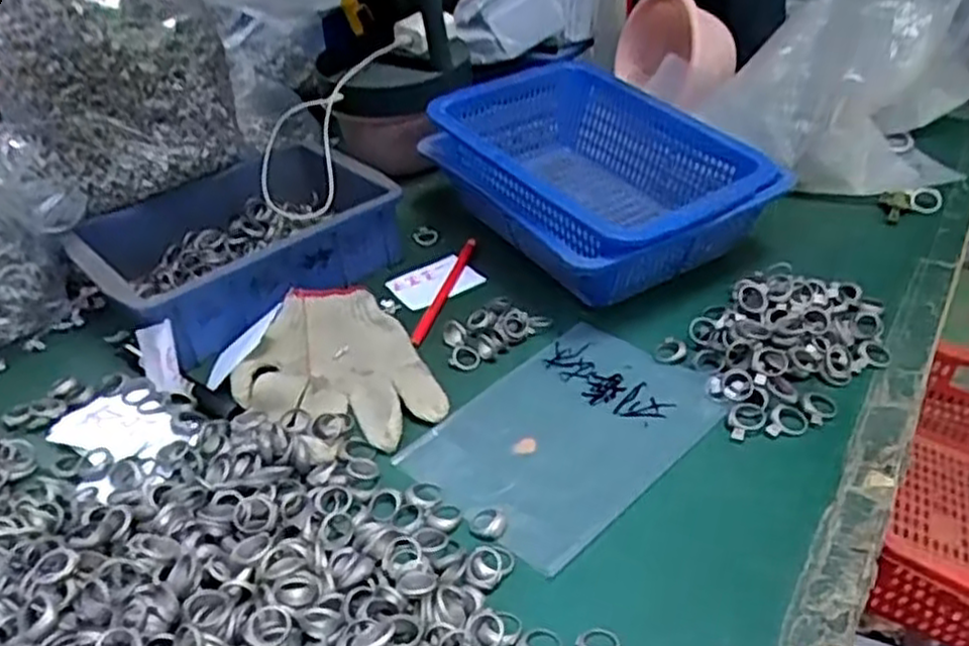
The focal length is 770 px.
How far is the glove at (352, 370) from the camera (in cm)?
57.0
